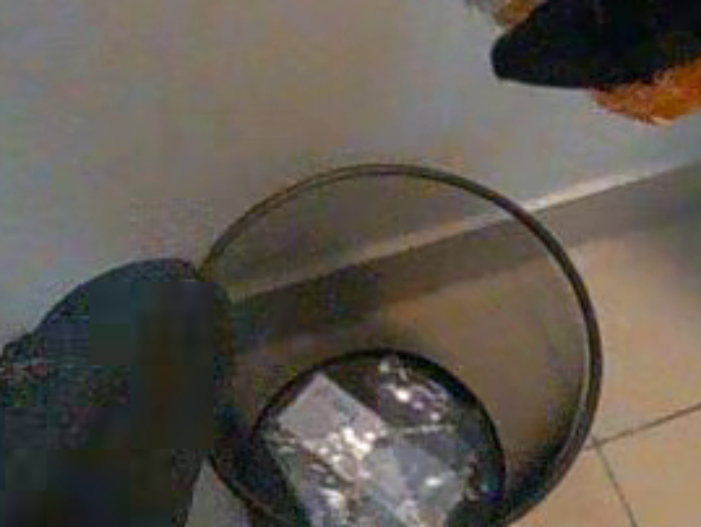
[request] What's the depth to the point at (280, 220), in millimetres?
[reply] 735
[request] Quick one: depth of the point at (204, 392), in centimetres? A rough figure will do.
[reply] 10
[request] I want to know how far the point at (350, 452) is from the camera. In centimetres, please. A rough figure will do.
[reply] 85
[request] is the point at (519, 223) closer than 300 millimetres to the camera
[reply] no
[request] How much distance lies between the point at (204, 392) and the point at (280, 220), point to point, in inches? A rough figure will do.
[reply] 25
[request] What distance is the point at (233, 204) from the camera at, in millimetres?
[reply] 736
